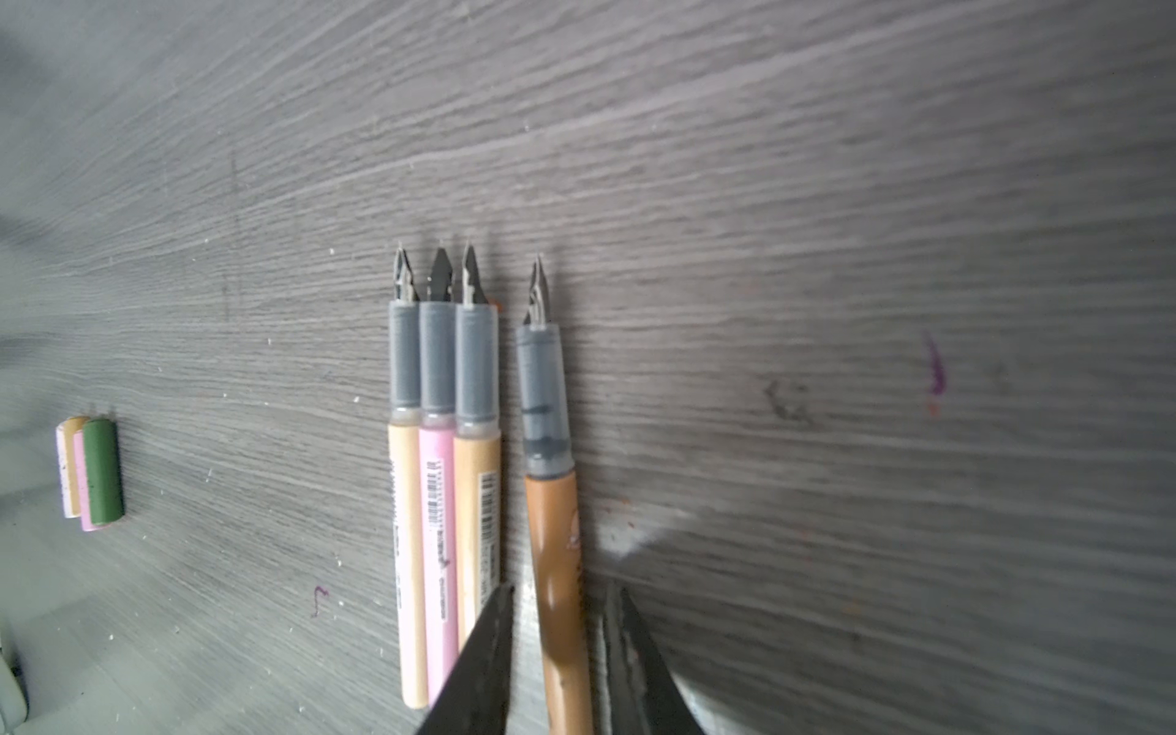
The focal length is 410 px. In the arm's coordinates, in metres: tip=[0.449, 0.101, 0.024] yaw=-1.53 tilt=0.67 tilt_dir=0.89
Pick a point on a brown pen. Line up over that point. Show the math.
Brown pen: at (553, 511)
Going straight down, the gripper lands at: (560, 606)
Error right in the picture ≈ 0.000 m
Error up in the picture ≈ 0.021 m
Picture right, in the arm's axes = (cos(yaw), sin(yaw)) = (cos(-1.53), sin(-1.53)) = (0.041, -0.999)
Picture up, in the arm's axes = (-sin(yaw), cos(yaw)) = (0.999, 0.041)
Move = error right × picture right + error up × picture up = 0.000 × (0.041, -0.999) + 0.021 × (0.999, 0.041) = (0.021, 0.001) m
Target = tip + move = (0.449, 0.101) + (0.021, 0.001) = (0.470, 0.102) m
Length of the move = √(0.021² + 0.001²) = 0.021 m
Already lined up (within 0.02 m)? 0.021 ≥ 0.02, so no
